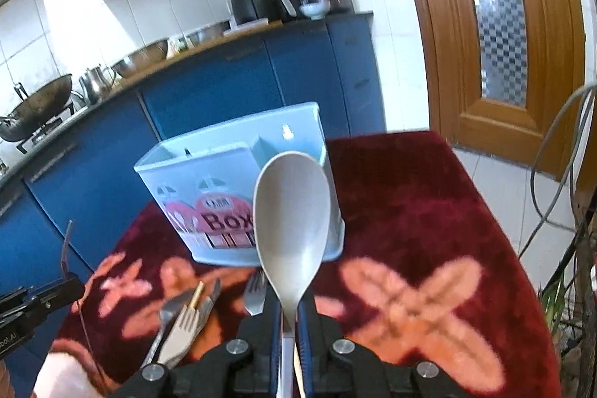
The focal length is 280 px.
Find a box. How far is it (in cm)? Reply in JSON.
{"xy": [200, 175], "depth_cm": 22.7}
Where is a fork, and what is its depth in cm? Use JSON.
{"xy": [254, 294], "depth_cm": 25.6}
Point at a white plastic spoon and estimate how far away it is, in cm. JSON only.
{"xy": [292, 193], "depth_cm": 9.9}
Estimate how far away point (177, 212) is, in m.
0.274
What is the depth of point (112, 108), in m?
0.549
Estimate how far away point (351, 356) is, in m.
0.074
